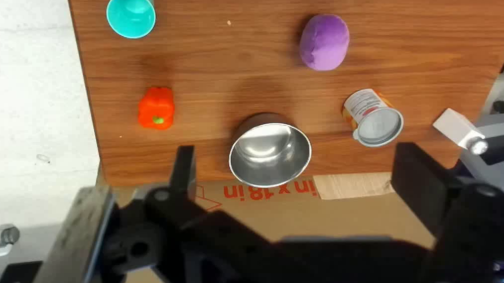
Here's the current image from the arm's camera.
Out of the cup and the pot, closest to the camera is the cup.
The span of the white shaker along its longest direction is 3.4 inches.
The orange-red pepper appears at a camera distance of 18.1 inches.
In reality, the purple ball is 2.2 inches wide.
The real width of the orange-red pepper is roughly 1.8 inches.
